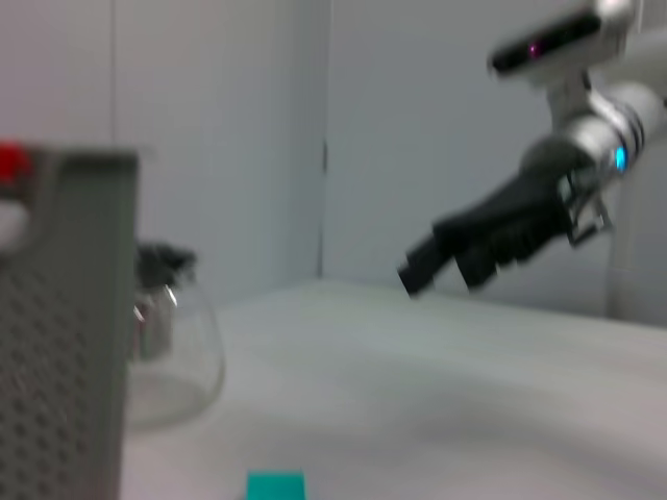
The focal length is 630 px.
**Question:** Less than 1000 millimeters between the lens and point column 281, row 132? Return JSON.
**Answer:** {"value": true}

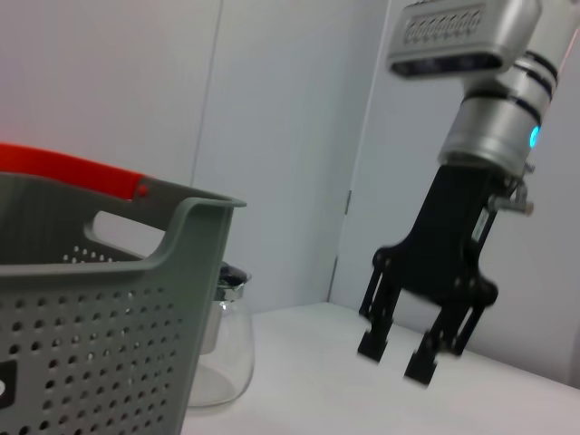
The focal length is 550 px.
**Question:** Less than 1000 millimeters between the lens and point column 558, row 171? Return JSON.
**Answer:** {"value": true}

